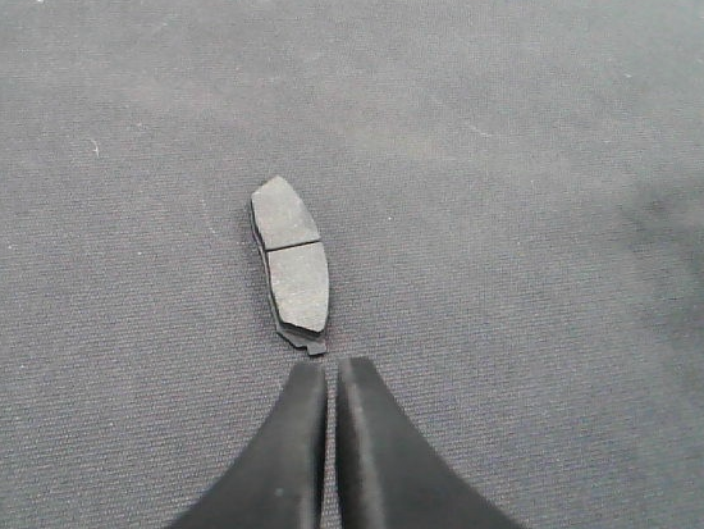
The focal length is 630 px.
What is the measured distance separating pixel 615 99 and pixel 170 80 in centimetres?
31.7

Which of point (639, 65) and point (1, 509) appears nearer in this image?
point (1, 509)

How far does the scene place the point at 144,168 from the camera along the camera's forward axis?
37.7cm

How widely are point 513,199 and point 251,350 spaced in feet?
0.639

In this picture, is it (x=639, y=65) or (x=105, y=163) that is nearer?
(x=105, y=163)

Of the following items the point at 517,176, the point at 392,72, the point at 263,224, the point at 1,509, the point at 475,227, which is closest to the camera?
the point at 1,509

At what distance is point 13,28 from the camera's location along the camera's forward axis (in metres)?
0.416

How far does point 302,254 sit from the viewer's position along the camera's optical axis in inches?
13.82

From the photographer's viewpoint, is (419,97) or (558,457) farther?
(419,97)

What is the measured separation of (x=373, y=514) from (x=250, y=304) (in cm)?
27.8

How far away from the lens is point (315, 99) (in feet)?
1.402

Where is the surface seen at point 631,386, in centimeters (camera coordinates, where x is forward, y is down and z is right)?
(35.7, 6.6, 15.2)

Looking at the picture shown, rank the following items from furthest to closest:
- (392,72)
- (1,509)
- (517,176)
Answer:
(392,72) > (517,176) > (1,509)

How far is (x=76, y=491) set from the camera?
0.286 metres

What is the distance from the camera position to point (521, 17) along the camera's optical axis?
50.3 cm

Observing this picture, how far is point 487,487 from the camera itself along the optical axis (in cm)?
31.8

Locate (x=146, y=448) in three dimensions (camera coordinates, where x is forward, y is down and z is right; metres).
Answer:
(0.299, 0.086, -0.096)

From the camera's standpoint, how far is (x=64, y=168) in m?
0.367

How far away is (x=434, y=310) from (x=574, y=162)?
158 mm

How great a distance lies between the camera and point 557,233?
1.314 ft

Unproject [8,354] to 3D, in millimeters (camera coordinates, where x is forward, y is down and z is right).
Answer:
(310, 44, -169)

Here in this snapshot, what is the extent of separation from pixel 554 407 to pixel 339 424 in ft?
0.861

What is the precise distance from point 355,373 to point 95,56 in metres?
0.379
